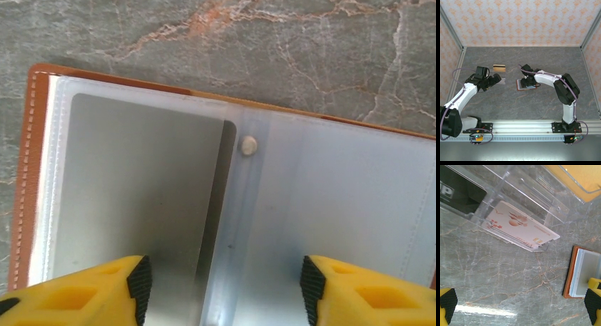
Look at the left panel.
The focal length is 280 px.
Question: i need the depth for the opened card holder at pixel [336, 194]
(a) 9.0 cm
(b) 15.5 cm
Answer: a

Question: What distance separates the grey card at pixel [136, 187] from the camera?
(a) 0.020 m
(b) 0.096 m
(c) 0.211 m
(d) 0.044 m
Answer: b

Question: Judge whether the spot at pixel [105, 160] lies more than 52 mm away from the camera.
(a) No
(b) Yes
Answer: b

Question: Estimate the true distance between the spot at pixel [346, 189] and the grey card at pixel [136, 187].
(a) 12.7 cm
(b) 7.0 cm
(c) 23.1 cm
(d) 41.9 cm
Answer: b

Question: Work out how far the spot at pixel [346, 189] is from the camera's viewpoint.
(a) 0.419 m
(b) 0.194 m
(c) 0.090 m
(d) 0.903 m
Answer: c

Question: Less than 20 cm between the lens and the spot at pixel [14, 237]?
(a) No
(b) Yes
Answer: b

